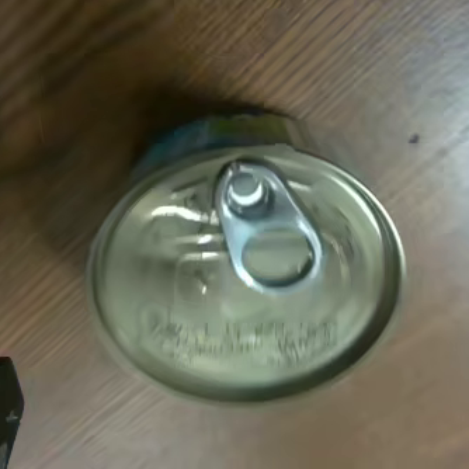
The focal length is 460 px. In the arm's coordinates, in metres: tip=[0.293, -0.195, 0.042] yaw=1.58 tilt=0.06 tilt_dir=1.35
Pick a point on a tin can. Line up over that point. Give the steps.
Tin can: pixel (246, 274)
Spot straight below the gripper: (254, 314)
Error right in the image ≈ -0.002 m
Error up in the image ≈ 0.013 m
Image right, in the arm's axes = (cos(yaw), sin(yaw)) = (cos(1.58), sin(1.58)) = (-0.009, 1.000)
Image up, in the arm's axes = (-sin(yaw), cos(yaw)) = (-1.000, -0.009)
Move = error right × image right + error up × image up = -0.002 × (-0.009, 1.000) + 0.013 × (-1.000, -0.009) = (-0.013, -0.002) m
Goal = tip + move = (0.293, -0.195) + (-0.013, -0.002) = (0.280, -0.197) m
Distance to move = √((-0.013)² + (-0.002)²) = 0.013 m
Already lined up (within 0.02 m)? 0.013 < 0.02, so yes
